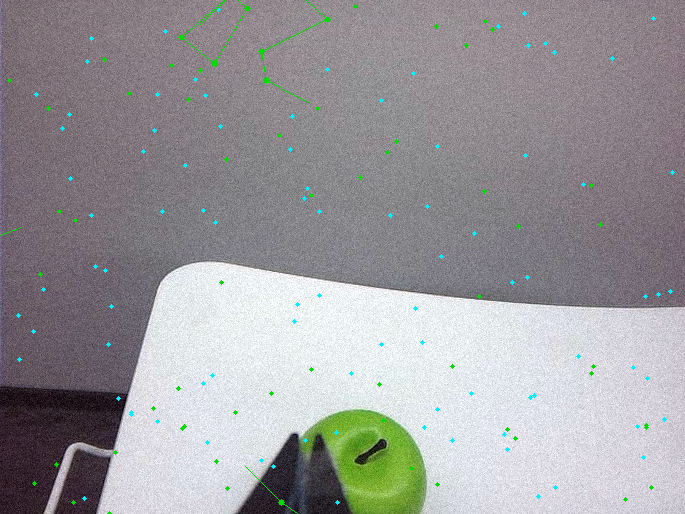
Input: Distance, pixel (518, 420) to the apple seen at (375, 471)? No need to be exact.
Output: I'd say 0.19 meters.
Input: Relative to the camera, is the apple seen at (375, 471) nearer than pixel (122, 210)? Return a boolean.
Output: True
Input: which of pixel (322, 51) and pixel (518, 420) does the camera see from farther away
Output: Pixel (322, 51), by depth.
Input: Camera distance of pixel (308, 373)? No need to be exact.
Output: I'd say 0.40 meters.
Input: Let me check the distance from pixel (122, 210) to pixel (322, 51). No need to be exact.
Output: Estimated: 0.41 meters.
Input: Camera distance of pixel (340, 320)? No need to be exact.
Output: Its depth is about 0.46 meters.
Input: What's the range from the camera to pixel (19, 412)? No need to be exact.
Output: Roughly 1.04 meters from the viewpoint.
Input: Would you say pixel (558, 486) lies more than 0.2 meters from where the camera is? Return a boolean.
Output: True
